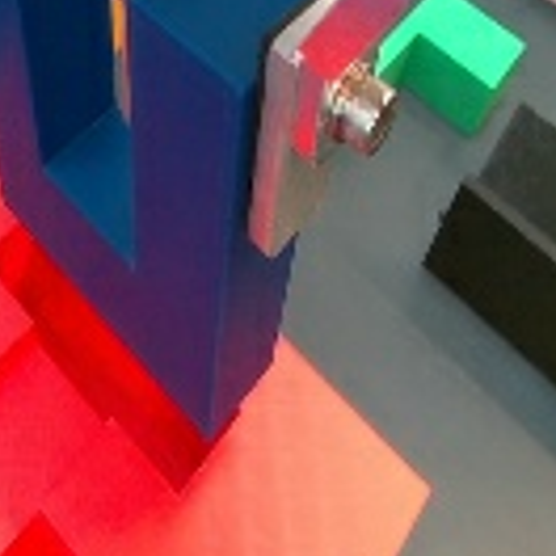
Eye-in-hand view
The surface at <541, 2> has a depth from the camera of 50.5 cm.
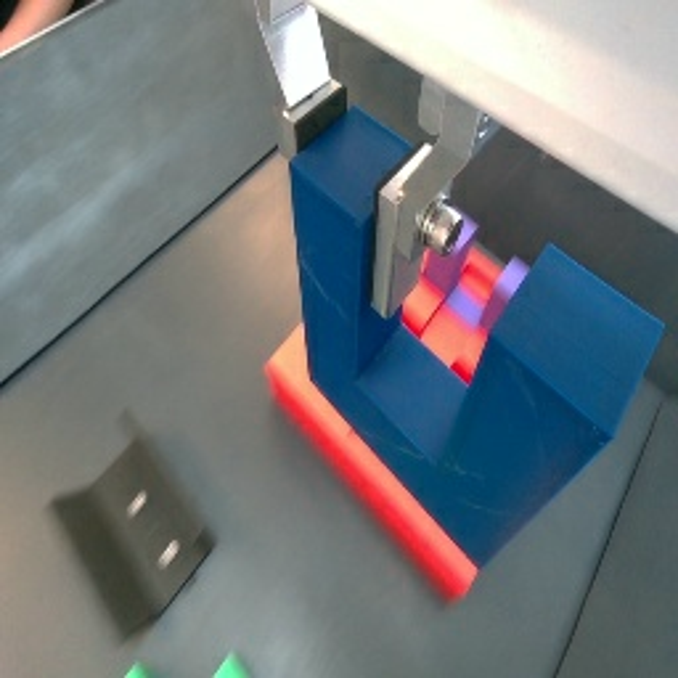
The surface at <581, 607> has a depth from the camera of 36.6 cm.
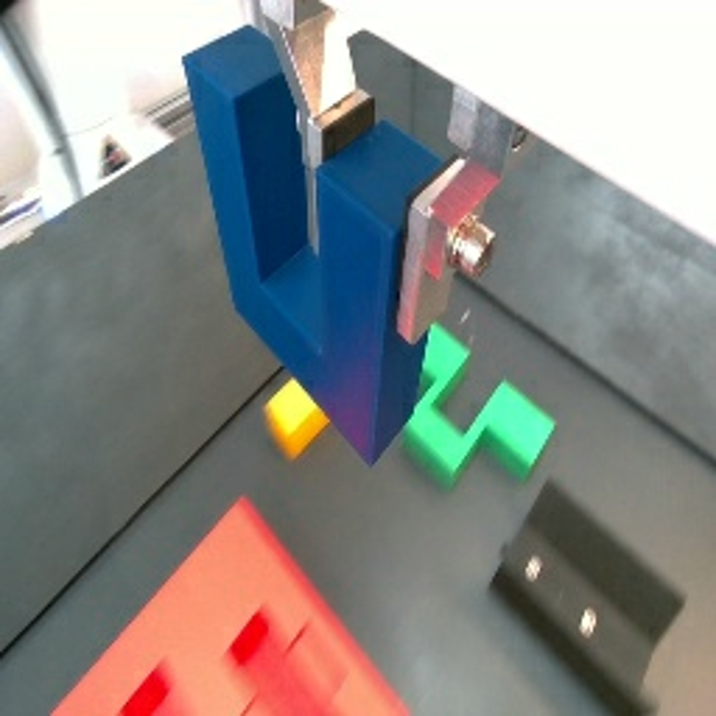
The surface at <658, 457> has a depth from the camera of 44.3 cm.
